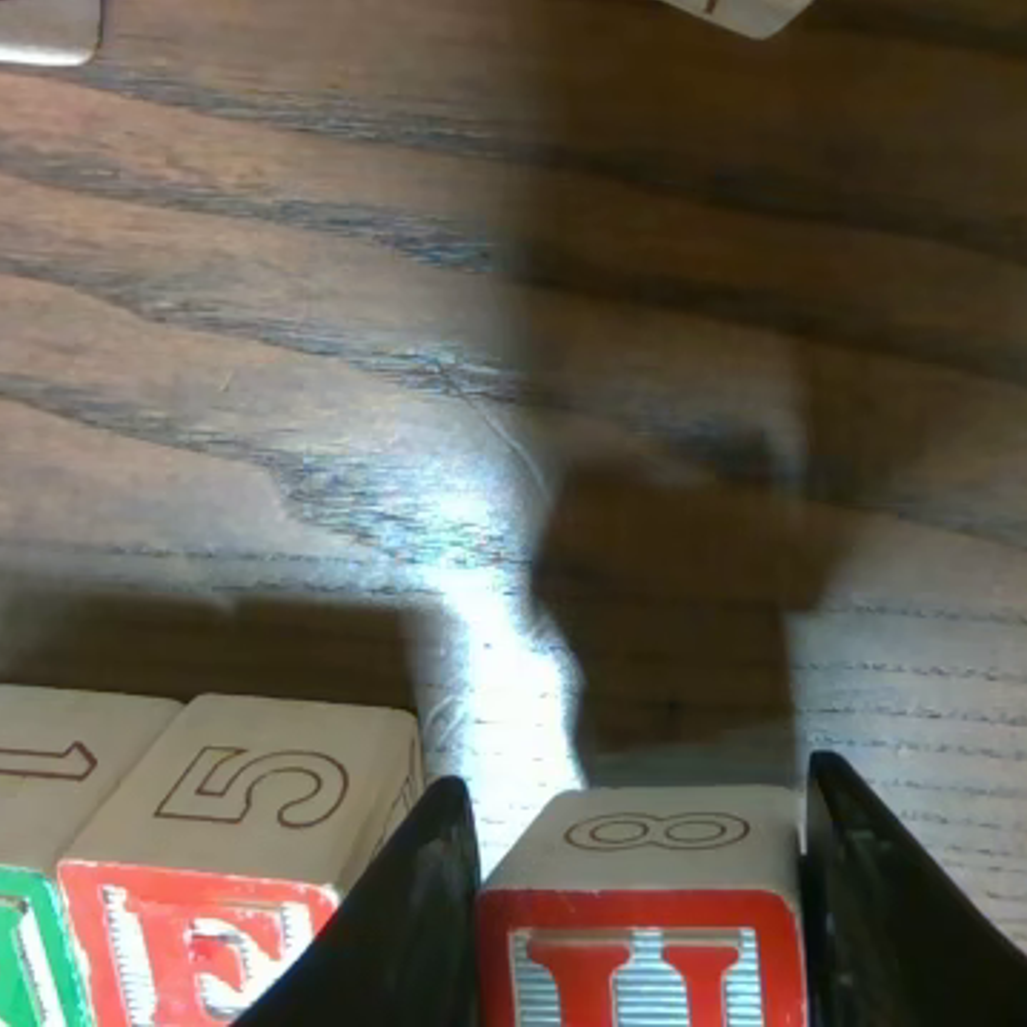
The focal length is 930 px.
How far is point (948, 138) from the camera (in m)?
0.09
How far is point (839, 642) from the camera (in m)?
0.11
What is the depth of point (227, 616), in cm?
11.7
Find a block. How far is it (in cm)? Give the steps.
Position in the image: (639, 902)
Edge pixels: (479, 906), (799, 906)
Size in the image = 799 - 479 = 320 px
Real size ~ 2.7 cm
Depth = focal length * real size / size in the image = 930 * 2.7 / 320 = 7.8 cm
